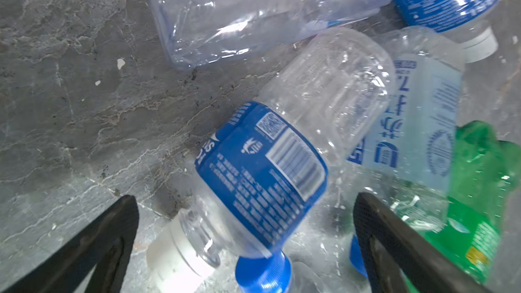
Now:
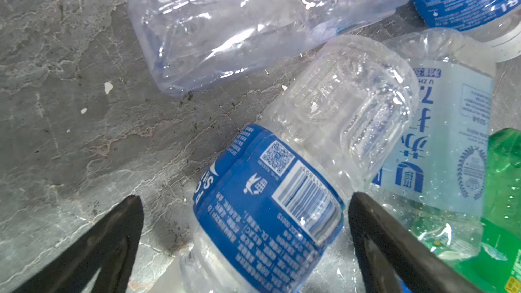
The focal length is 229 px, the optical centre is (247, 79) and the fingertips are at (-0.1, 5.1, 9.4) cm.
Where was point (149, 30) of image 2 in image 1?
[165, 9]
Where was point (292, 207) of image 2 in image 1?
[283, 165]
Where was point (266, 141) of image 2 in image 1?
[262, 112]
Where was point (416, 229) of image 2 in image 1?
[390, 199]
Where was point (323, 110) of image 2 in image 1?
[313, 89]
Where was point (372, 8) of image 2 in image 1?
[358, 5]
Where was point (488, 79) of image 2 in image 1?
[457, 73]
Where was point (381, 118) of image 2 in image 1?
[362, 98]
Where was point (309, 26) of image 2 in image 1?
[302, 15]
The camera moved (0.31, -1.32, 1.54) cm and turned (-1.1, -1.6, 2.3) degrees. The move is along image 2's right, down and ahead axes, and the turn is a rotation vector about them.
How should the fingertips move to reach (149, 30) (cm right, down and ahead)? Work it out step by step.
In image 1: (165, 9)
Lens distortion: small
Corrected for the turn = (165, 9) rotated by (1.1, 1.6, -2.3) degrees = (169, 8)
Disparity in y = 8 - 30 = -22 px
Pixels from centre = 8 - 79 = -71 px
Depth = (focal length * move down - pixels from centre * move ahead) / disparity = (229 * (-1.32) - (-71) * 1.54) / (-22) = (-302.28 - (-109.34)) / (-22) = -192.94 / (-22) = 8.8 cm
Right of the camera ~ -3.8 cm
Down from the camera ~ -1.7 cm
From the fingertips = (right, down, depth) - fingertips = (-3.8, -1.7, 8.8) - (-0.1, 5.1, 9.4) = (-3.7, -6.8, -0.6) cm
Between the fingers? no
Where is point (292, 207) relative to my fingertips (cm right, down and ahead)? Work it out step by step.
In image 1: (283, 165)
Lens distortion: small
Corrected for the turn = (283, 165) rotated by (1.1, 1.6, -2.3) degrees = (293, 159)
Disparity in y = 159 - 207 = -48 px
Pixels from centre = 159 - 79 = 80 px
Depth = (focal length * move down - pixels from centre * move ahead) / disparity = (229 * (-1.32) - 80 * 1.54) / (-48) = (-302.28 - 123.2) / (-48) = -425.48 / (-48) = 8.9 cm
Right of the camera ~ 1.7 cm
Down from the camera ~ 4.6 cm
From the fingertips = (right, down, depth) - fingertips = (1.7, 4.6, 8.9) - (-0.1, 5.1, 9.4) = (1.8, -0.5, -0.5) cm
Between the fingers? yes
